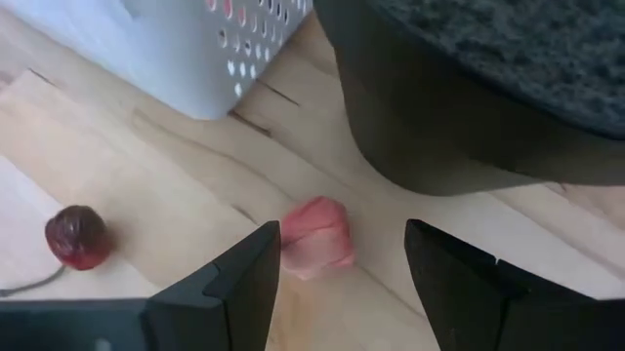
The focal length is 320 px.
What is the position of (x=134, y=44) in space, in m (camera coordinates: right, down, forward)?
(-0.060, -0.045, 0.105)

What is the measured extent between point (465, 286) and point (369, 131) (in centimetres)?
5.9

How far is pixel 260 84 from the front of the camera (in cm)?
15.8

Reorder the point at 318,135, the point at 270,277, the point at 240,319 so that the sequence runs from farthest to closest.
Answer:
the point at 318,135, the point at 270,277, the point at 240,319

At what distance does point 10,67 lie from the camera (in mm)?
163

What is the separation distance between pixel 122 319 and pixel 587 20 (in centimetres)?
8.2

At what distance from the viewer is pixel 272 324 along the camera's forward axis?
0.124m

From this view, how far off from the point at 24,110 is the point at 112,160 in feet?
0.184

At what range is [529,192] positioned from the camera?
0.455 ft

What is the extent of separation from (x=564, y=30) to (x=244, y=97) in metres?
0.129

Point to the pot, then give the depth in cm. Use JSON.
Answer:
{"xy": [469, 108], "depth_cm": 5.4}

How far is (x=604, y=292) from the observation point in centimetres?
12.6

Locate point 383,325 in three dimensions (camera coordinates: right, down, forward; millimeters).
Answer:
(27, 58, 123)

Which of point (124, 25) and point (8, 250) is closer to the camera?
point (124, 25)

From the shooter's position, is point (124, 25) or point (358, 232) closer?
point (124, 25)

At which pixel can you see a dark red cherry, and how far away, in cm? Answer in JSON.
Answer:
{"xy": [77, 237], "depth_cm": 11.5}

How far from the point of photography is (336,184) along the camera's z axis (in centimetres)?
14.1

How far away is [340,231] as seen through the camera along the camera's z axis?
0.116 metres

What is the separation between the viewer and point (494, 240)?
13.3 cm
